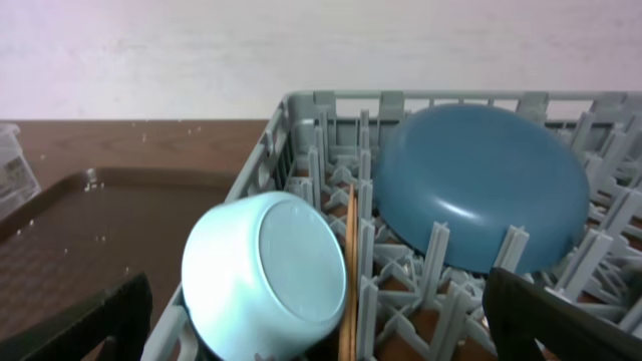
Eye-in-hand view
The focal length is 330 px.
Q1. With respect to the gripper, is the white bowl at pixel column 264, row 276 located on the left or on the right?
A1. Left.

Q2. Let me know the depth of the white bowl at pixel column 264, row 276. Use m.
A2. ~0.179m.

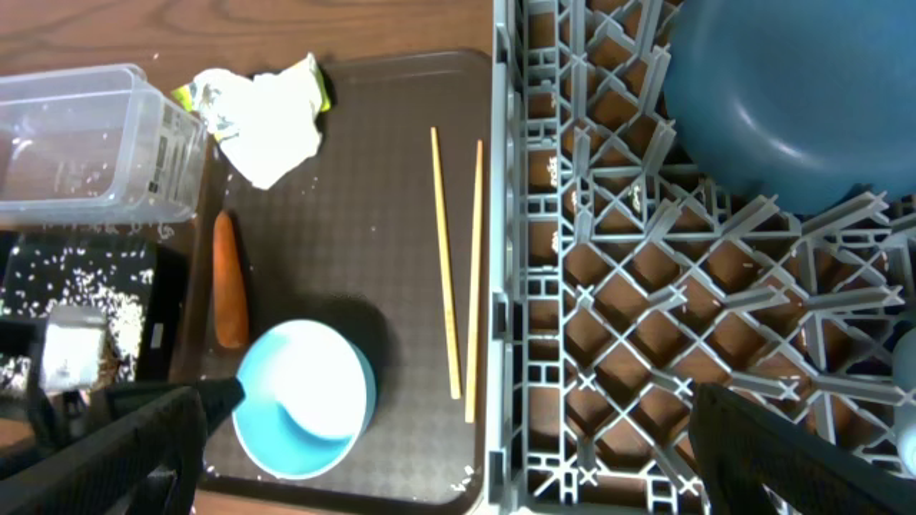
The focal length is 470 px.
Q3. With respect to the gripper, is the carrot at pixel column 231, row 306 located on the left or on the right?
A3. Left.

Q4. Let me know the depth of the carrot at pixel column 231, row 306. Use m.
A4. ~0.424m.

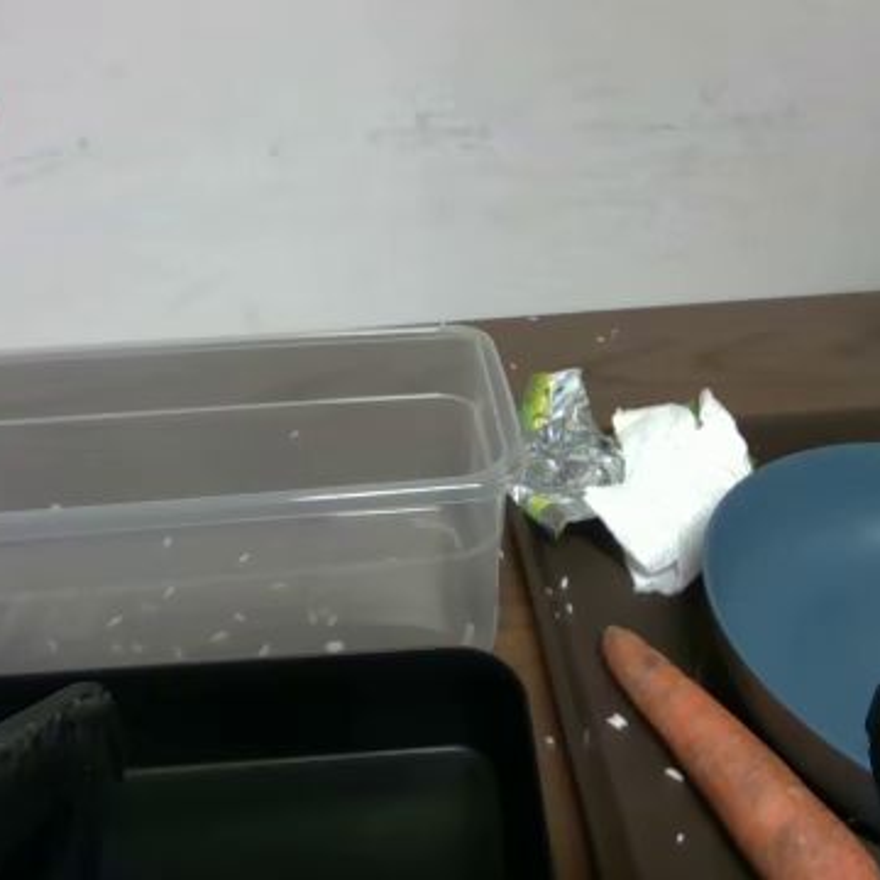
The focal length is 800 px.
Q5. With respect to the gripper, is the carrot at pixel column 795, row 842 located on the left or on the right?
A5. Right.

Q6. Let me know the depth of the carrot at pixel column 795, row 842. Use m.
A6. ~0.223m.

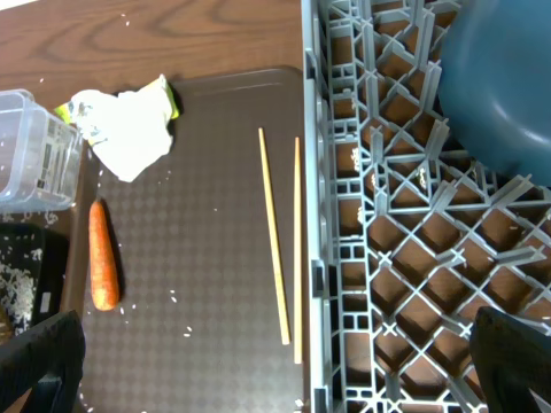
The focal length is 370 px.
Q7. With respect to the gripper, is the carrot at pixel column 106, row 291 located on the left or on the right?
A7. Left.

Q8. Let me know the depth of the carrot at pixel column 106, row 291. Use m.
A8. ~0.421m.

